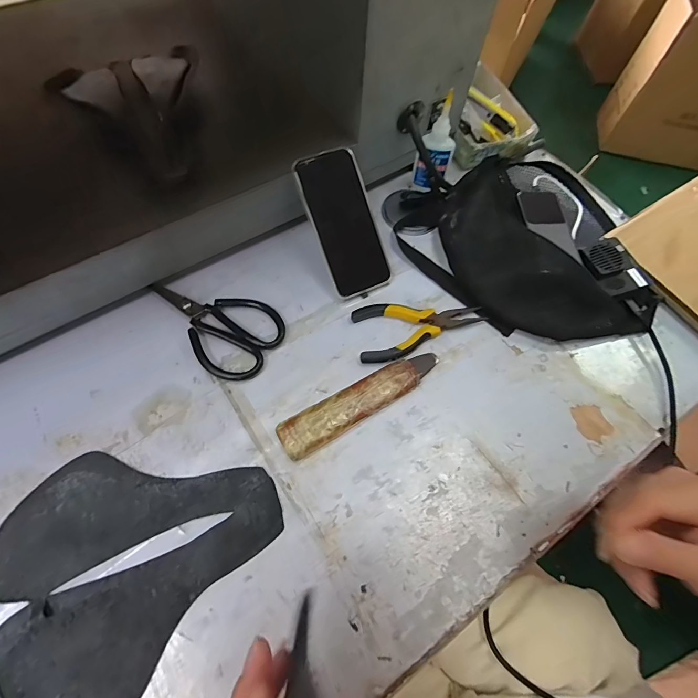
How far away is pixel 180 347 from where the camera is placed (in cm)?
43.0

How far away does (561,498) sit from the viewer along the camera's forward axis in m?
0.381

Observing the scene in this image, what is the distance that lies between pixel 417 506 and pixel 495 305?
24.9 centimetres

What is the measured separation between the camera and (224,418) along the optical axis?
0.402 m

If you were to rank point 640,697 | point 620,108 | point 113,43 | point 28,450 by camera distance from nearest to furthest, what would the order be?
point 28,450 < point 640,697 < point 113,43 < point 620,108

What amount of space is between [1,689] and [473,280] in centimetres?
57.2

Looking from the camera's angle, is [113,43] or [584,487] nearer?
[584,487]

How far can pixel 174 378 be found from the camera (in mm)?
418

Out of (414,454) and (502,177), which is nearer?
(414,454)

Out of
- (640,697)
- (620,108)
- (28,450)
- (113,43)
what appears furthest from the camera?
(620,108)

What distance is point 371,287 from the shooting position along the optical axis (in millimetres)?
477

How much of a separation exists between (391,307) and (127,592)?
14.71 inches

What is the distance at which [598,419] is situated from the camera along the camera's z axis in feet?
1.371

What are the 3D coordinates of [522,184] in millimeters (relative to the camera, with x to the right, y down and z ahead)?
(243, -229, 534)

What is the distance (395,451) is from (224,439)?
0.176 m

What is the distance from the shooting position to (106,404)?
0.404 meters

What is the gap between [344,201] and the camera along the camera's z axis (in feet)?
1.478

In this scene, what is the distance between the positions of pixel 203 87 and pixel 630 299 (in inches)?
24.53

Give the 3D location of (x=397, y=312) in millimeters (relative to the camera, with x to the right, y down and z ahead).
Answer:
(57, -43, 450)

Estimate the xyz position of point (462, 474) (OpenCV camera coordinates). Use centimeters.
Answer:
(11.5, 12.7, 38.7)

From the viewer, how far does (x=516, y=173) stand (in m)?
0.539

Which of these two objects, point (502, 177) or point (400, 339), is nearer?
point (400, 339)

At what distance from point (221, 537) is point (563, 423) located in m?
0.366
